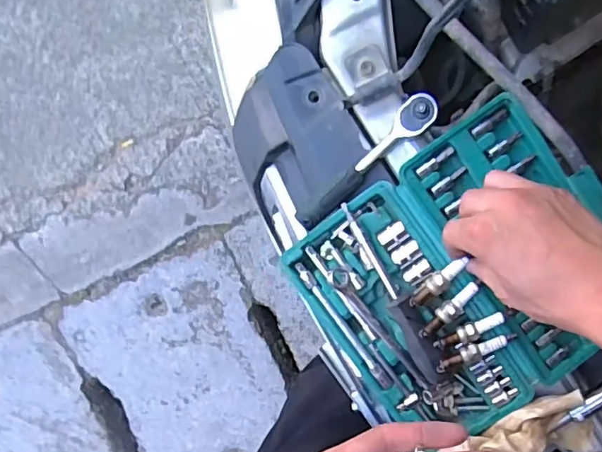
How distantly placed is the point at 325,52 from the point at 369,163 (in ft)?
0.322

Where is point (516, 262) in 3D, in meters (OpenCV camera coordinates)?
(0.135, 0.022, 0.313)

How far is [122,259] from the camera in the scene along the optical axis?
1612mm

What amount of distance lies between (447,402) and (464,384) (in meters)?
0.022

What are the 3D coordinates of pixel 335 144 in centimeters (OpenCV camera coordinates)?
(3.6, -6.7, 48.5)

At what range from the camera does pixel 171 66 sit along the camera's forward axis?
162.6 centimetres

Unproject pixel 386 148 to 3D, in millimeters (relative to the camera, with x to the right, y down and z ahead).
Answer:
(78, -64, 468)

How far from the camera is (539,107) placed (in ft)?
1.443

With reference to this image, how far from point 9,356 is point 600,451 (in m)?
1.670

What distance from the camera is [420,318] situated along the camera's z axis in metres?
0.449

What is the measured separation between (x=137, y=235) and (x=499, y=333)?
1.314 metres

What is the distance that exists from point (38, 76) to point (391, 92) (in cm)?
143.3

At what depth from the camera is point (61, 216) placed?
5.434 feet

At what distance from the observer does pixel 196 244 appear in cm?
155.7

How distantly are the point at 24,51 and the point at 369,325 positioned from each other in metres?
1.512

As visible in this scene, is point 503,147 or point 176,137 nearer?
point 503,147

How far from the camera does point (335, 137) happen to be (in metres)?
0.485

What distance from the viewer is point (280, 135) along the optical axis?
520mm

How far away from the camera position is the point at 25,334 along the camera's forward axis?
1692 millimetres
